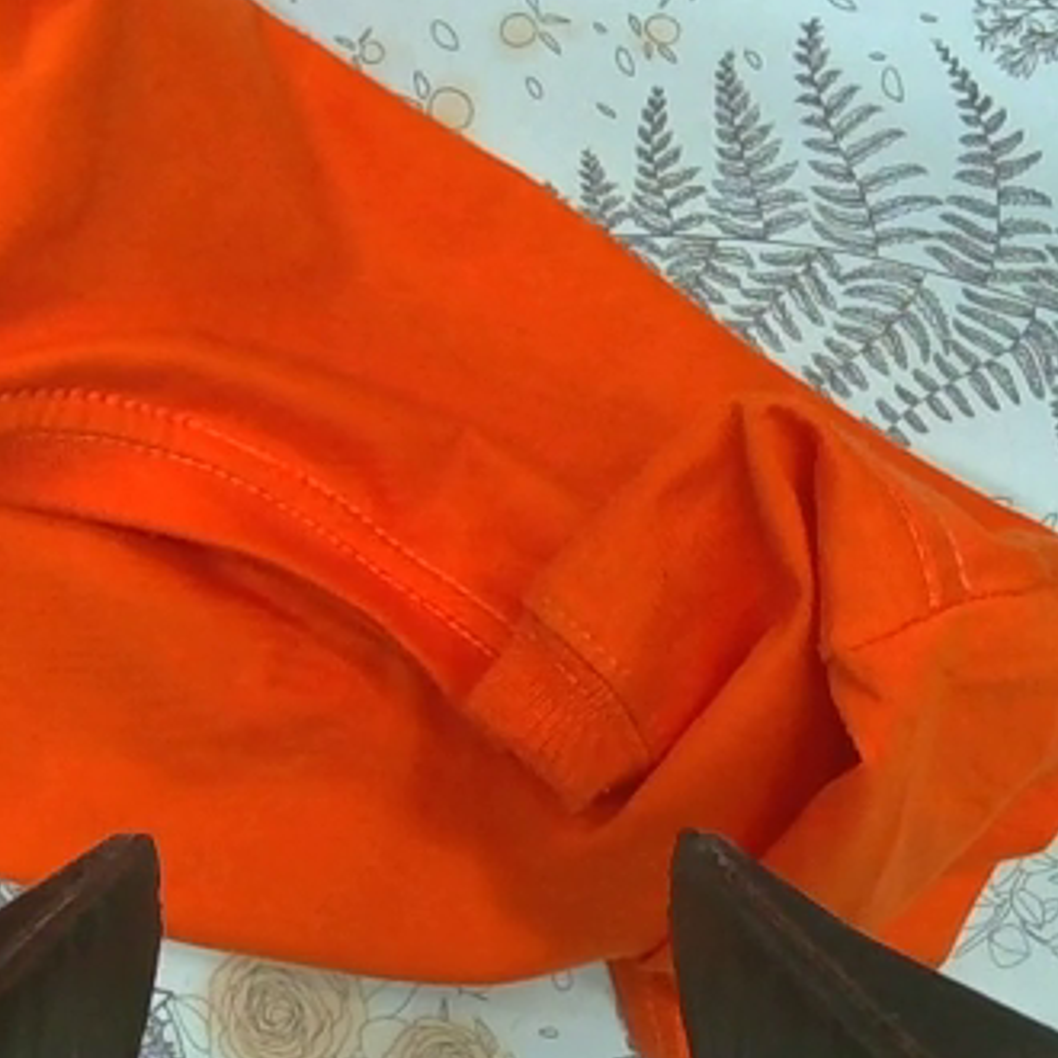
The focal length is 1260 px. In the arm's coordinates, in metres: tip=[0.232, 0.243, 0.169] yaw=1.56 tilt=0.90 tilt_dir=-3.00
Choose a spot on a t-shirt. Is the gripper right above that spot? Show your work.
T-shirt: pixel (136, 399)
Where the gripper would land: (516, 805)
Gap right in the picture ~ -0.079 m
Gap up in the picture ~ 0.083 m
Picture right, in the arm's axes = (cos(yaw), sin(yaw)) = (cos(1.56), sin(1.56)) = (0.011, 1.000)
Picture up, in the arm's axes = (-sin(yaw), cos(yaw)) = (-1.000, 0.011)
Move = gap right * picture right + gap up * picture up = -0.079 * (0.011, 1.000) + 0.083 * (-1.000, 0.011) = (-0.084, -0.078) m
New position = tip + move = (0.232, 0.243) + (-0.084, -0.078) = (0.148, 0.165) m
Distance to move = sqrt((-0.084)**2 + (-0.078)**2) = 0.115 m
Lined up (within 0.02 m)? 0.115 >= 0.02, so no
